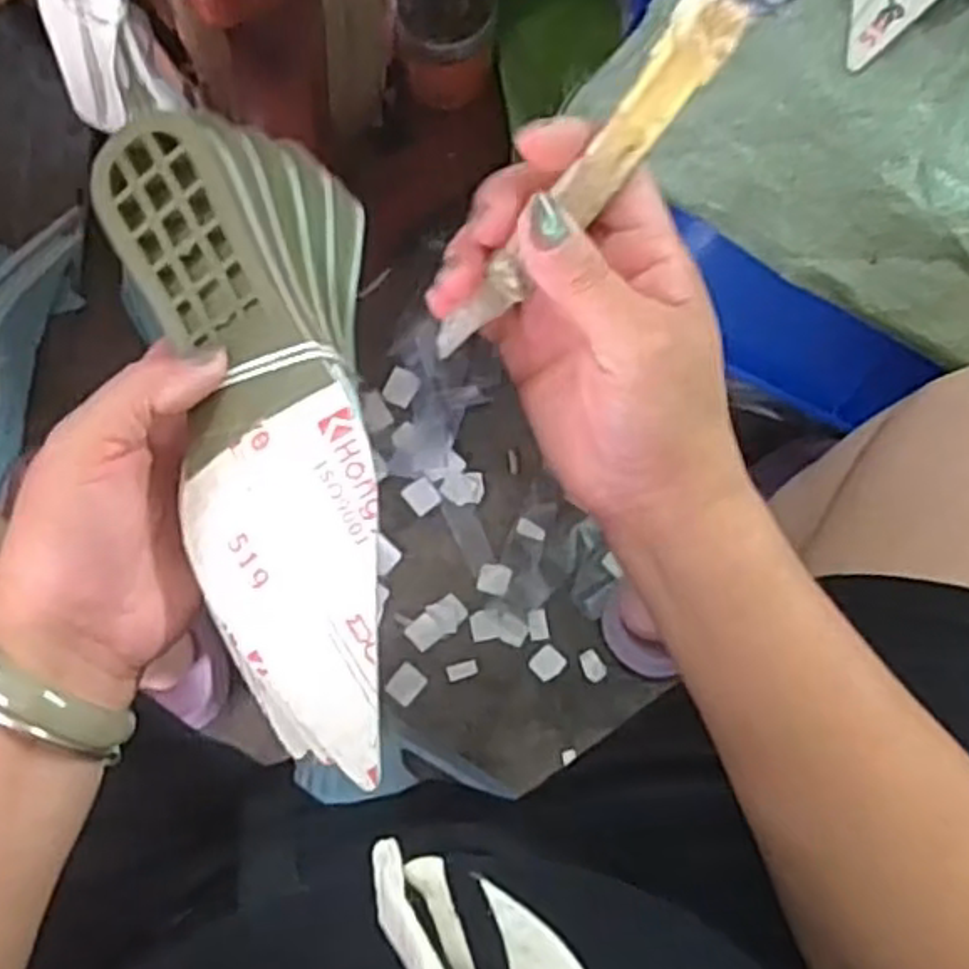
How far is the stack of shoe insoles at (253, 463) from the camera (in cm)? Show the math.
Opposite edges: (197, 111), (377, 789)
Real size ≈ 25.1 cm
Size in the image = √((377 - 197)² + (789 - 111)²) = 701 px
Focal length ≈ 980 px
Depth = focal length × real size / size in the image = 980 × 25.1 / 701 = 35.1 cm
